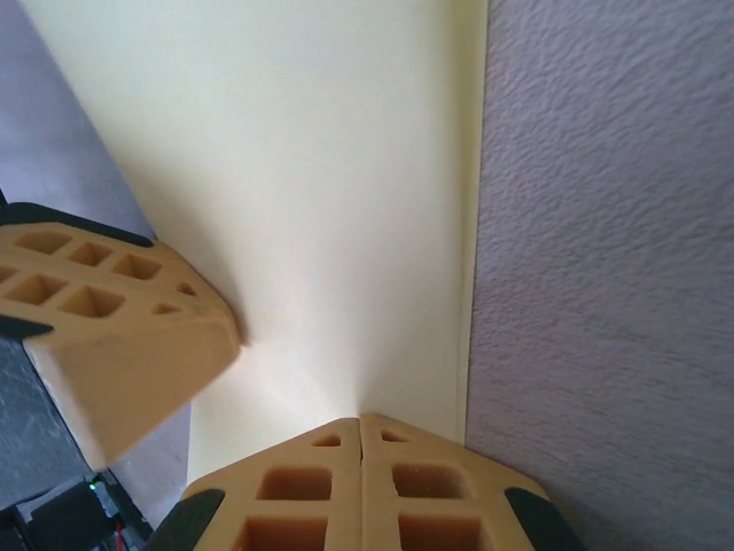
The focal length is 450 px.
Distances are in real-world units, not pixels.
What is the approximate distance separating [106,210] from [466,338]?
14.0 centimetres

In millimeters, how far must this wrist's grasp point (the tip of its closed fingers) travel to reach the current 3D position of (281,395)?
29

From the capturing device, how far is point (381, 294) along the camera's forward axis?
7.3 centimetres

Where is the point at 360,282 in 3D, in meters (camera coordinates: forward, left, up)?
(0.075, 0.001, -0.002)

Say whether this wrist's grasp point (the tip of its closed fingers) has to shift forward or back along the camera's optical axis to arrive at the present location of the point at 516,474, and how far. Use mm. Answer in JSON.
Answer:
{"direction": "back", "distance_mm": 27}

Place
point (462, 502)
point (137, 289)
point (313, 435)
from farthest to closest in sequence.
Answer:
1. point (137, 289)
2. point (313, 435)
3. point (462, 502)

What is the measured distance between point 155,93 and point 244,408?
8.8cm

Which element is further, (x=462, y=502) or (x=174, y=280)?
(x=174, y=280)

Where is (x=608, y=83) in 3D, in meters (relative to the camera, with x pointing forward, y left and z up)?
(0.040, -0.022, 0.017)

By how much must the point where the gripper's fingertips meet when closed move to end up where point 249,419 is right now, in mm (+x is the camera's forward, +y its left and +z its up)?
(42, 35, -10)

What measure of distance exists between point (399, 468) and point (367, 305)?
2.6 centimetres

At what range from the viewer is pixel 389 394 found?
8.2 centimetres

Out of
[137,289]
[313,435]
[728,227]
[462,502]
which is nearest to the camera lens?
[728,227]

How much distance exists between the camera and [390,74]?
0.06 m

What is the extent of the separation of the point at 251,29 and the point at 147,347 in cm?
6.6

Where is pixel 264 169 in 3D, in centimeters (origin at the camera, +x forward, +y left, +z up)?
(8.2, 1.8, 1.9)

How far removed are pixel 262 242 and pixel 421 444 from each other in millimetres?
49

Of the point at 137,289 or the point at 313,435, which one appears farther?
the point at 137,289

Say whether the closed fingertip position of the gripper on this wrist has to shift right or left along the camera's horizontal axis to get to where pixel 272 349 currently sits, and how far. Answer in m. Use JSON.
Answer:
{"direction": "left", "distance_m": 0.023}

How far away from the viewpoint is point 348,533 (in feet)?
0.18

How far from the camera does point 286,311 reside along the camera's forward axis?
9.6cm

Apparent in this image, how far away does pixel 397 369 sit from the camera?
77 millimetres

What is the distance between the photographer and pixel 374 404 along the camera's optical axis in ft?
0.28

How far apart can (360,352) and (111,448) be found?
0.196 ft

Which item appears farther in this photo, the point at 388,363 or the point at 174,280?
the point at 174,280

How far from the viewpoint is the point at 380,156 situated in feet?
0.20

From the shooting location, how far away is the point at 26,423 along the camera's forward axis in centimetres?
8.9
